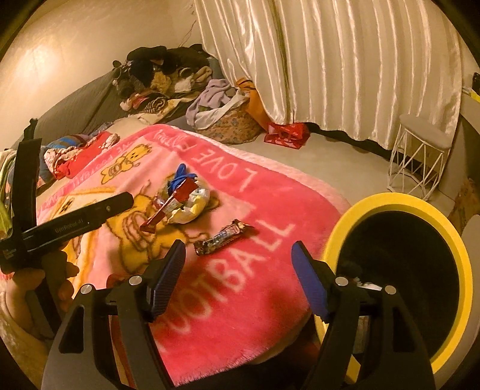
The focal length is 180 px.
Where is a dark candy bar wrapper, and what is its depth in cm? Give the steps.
Location: (225, 237)
Edges: (195, 251), (246, 224)
Size in pixels = sqrt((246 - 195)**2 + (251 - 224)**2) = 58 px
Physical size ~ 7.7 cm
Depth = focal length * physical size / size in pixels = 180 * 7.7 / 58 = 23.9 cm
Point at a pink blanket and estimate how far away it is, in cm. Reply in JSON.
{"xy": [240, 270], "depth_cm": 21.1}
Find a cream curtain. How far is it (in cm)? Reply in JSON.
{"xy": [330, 60], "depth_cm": 83.4}
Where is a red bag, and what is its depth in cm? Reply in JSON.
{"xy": [288, 135], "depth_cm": 135.9}
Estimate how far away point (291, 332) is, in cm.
16.5
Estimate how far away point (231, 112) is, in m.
1.281
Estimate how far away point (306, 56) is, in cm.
93.4
